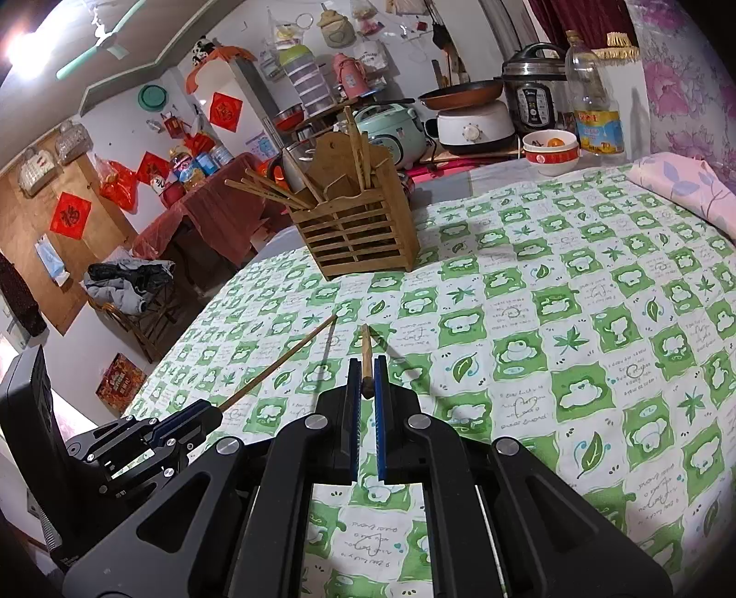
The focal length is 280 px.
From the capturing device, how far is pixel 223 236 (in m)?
1.608

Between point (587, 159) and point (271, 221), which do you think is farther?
point (271, 221)

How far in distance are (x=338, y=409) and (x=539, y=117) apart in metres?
0.784

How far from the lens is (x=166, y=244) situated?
4.932 ft

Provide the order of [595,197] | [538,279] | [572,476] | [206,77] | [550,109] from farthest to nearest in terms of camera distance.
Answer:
[206,77]
[550,109]
[595,197]
[538,279]
[572,476]

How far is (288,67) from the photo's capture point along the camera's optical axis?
1.485 m

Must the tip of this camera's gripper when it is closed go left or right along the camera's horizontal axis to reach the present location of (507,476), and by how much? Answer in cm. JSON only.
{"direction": "right", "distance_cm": 3.4}

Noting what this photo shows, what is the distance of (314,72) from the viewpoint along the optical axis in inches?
60.50

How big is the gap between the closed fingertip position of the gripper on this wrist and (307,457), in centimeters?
6.6

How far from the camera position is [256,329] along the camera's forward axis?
38.8 centimetres

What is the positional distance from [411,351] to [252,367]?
0.651 ft

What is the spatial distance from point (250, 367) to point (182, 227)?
1.603 metres

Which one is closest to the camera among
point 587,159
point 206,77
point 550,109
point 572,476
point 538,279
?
point 572,476

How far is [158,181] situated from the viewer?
1.403 metres

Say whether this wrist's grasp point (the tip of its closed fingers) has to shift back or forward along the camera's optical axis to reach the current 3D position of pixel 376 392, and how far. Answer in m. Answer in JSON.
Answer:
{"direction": "back", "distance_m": 0.030}

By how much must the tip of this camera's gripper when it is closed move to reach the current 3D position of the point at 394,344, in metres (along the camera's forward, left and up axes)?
(0.139, -0.023, -0.011)

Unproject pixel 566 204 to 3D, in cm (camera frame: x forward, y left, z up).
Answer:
(32.5, -28.7, 13.0)

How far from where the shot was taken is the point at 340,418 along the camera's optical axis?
0.085m

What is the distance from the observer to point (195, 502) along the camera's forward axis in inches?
1.90

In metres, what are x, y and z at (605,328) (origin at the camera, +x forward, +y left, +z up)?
(0.170, -0.192, -0.028)

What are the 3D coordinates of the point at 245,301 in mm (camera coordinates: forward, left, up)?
(498, 232, -13)

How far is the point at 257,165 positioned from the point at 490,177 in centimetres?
192.5

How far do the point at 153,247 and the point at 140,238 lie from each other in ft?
0.831

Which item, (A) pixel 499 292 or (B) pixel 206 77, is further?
(B) pixel 206 77

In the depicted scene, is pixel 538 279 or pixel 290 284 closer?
pixel 538 279

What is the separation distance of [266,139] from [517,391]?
96.88 inches

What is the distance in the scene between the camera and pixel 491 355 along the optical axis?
0.690 ft
